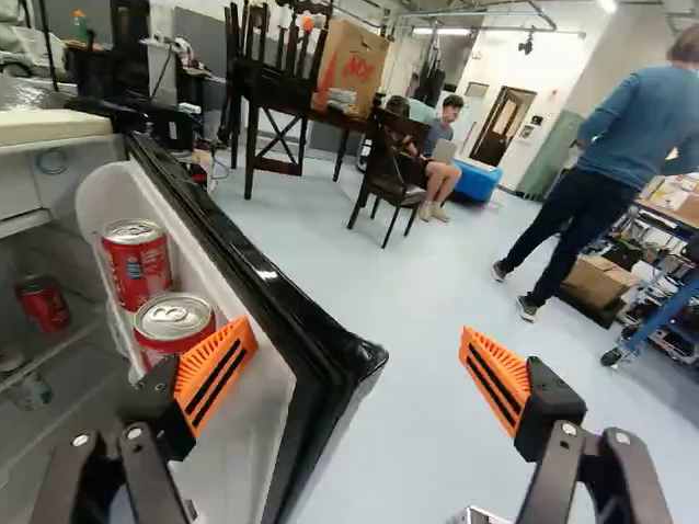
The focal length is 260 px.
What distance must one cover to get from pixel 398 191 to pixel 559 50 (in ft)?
20.275

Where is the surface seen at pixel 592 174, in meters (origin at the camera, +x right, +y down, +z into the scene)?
(1.418, -0.509, 1.465)

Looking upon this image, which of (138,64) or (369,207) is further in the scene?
(369,207)

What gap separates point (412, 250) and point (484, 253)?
3.012ft

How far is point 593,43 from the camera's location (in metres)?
4.654

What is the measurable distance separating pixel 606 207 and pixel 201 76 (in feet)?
10.502

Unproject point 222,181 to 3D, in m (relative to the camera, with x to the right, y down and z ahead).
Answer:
(-1.072, -0.681, 2.300)

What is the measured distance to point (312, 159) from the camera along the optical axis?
12.515 ft

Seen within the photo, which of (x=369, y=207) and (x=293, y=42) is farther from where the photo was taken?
(x=369, y=207)

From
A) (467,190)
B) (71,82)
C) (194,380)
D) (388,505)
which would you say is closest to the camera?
(194,380)

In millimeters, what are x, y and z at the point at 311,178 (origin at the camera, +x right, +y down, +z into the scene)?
(-428, -959, 3077)

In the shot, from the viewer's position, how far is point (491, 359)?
0.447 feet

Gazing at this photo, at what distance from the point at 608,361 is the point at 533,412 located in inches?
85.48

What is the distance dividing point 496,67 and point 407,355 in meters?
7.468

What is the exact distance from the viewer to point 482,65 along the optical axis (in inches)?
241.52

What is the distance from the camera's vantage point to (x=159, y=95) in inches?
62.26

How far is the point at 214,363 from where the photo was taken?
0.131m

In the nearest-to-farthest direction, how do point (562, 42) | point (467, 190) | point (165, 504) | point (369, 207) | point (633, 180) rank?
point (165, 504), point (633, 180), point (369, 207), point (467, 190), point (562, 42)

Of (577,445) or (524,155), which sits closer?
(577,445)

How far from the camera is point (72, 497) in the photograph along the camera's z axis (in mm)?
75

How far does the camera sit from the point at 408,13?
6.161m

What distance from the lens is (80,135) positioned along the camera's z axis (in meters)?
0.333

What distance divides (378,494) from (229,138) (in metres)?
2.844
